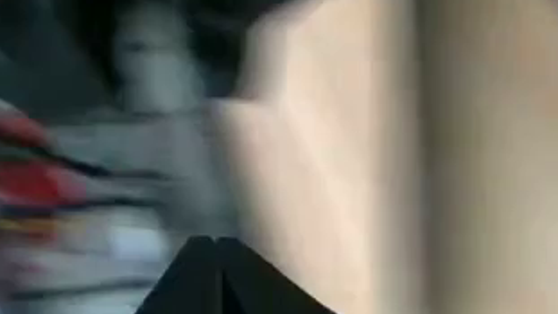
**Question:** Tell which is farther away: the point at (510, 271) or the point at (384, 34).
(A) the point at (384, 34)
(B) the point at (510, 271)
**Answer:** (A)

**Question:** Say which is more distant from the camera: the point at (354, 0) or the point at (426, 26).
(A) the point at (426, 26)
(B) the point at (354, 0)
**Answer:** (B)

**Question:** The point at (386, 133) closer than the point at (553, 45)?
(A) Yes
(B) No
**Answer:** (B)

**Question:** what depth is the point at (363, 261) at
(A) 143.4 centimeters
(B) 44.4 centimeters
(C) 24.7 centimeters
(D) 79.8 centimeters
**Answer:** (B)

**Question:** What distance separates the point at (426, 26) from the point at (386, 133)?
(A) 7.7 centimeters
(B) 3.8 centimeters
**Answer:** (A)

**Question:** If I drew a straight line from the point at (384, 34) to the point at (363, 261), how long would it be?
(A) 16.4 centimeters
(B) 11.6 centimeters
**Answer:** (A)

